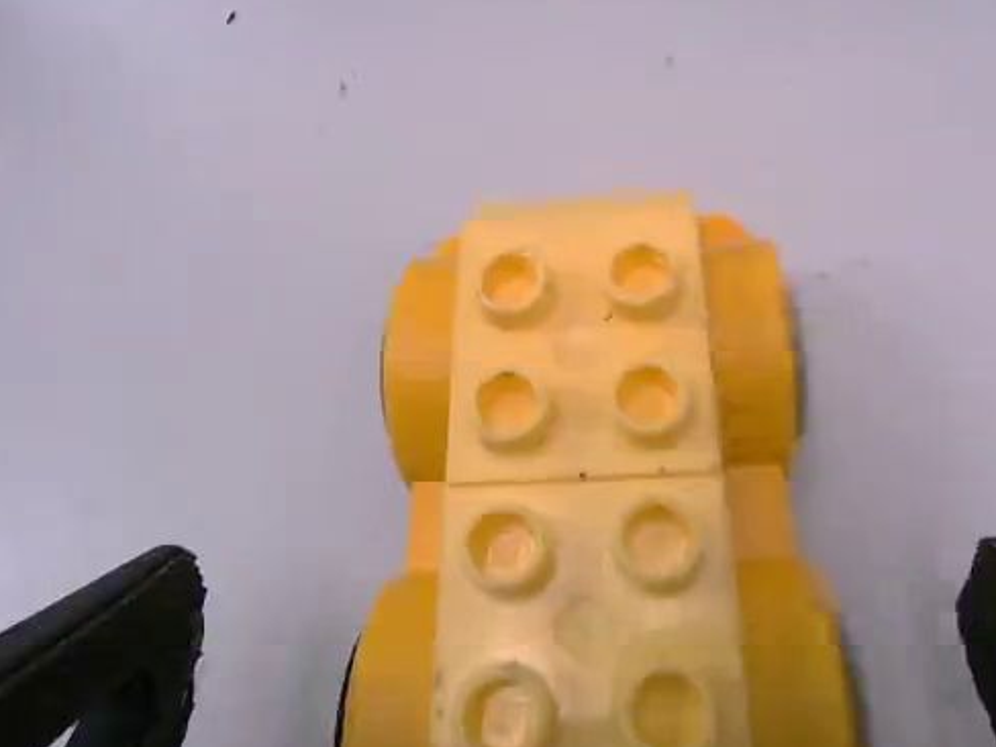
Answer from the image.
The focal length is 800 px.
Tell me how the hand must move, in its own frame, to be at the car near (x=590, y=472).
Right by 0.0 centimetres, up by 1.5 centimetres, forward by 0.3 centimetres

